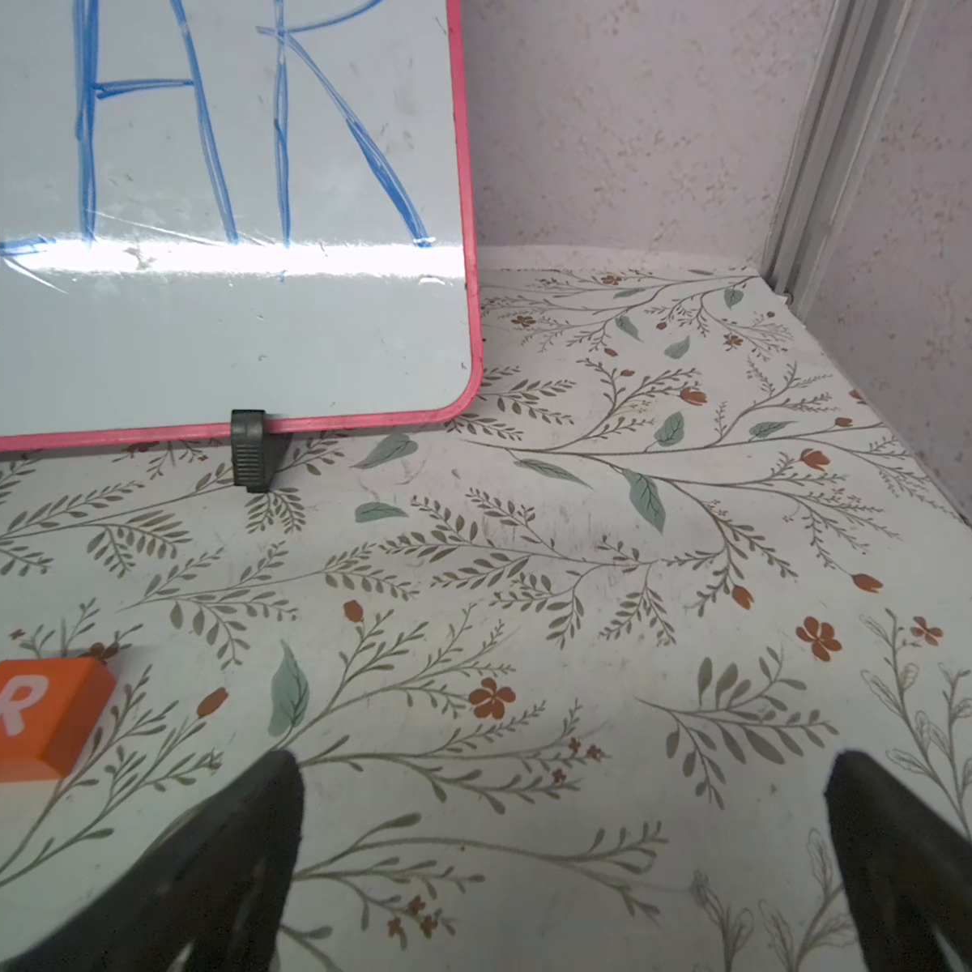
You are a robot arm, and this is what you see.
The pink-framed whiteboard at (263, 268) lies to the gripper's left.
The arm's lateral step to align the jaws with the block at (20, 734) is 16 centimetres to the left.
In image space, the end effector points at the pink-framed whiteboard after moving up.
Looking through the camera, the pink-framed whiteboard is about 24 centimetres away.
